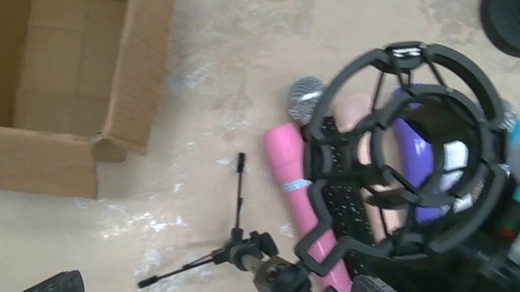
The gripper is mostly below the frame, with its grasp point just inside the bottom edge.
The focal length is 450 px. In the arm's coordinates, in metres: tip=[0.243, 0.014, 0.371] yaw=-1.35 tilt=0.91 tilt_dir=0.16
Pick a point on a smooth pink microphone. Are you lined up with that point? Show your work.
Smooth pink microphone: at (282, 142)
Where the gripper would land if lowered vertically: (204, 251)
Offset right in the picture ≈ 0.081 m
Offset up in the picture ≈ 0.117 m
Picture right, in the arm's axes = (cos(yaw), sin(yaw)) = (cos(-1.35), sin(-1.35)) = (0.219, -0.976)
Picture up, in the arm's axes = (-sin(yaw), cos(yaw)) = (0.976, 0.219)
Move = offset right × picture right + offset up × picture up = 0.081 × (0.219, -0.976) + 0.117 × (0.976, 0.219) = (0.132, -0.053) m
Goal = tip + move = (0.243, 0.014) + (0.132, -0.053) = (0.375, -0.039) m
Length of the move = √(0.132² + (-0.053)²) = 0.142 m
Lined up (within 0.02 m)? 0.142 ≥ 0.02, so no
